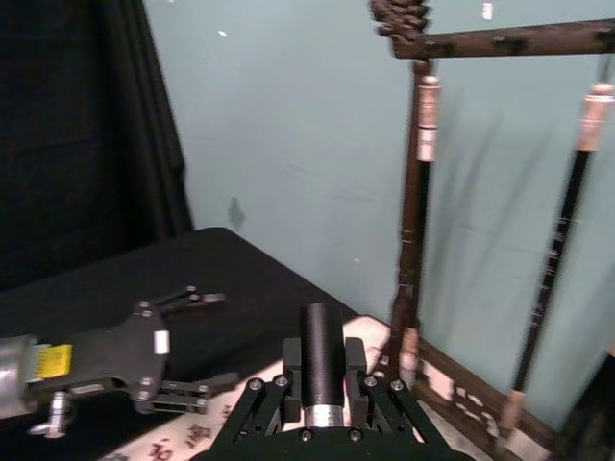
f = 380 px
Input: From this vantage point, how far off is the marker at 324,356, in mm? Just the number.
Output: 154
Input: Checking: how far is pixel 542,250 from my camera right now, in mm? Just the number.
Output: 314
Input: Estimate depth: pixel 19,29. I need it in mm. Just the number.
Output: 672
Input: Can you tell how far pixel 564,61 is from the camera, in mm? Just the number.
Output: 263
